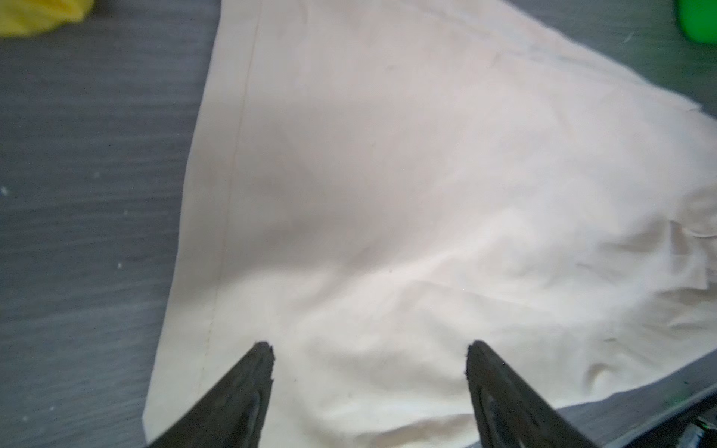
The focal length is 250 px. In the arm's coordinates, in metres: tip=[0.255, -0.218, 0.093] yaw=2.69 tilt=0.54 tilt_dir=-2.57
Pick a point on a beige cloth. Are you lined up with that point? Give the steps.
Beige cloth: pixel (444, 184)
Where the gripper would land: (329, 296)
Gap right in the picture: about 0.083 m
Gap up in the picture: about 0.071 m
Picture right, in the arm's axes = (cos(yaw), sin(yaw)) = (cos(2.69), sin(2.69)) = (-0.900, 0.436)
Picture up, in the arm's axes = (-sin(yaw), cos(yaw)) = (-0.436, -0.900)
Move = gap right * picture right + gap up * picture up = 0.083 * (-0.900, 0.436) + 0.071 * (-0.436, -0.900) = (-0.106, -0.028) m
Target = tip + move = (0.255, -0.218) + (-0.106, -0.028) = (0.149, -0.246) m
Length of the move = sqrt((-0.106)^2 + (-0.028)^2) = 0.110 m
Lined up (within 0.02 m)? 0.110 >= 0.02, so no
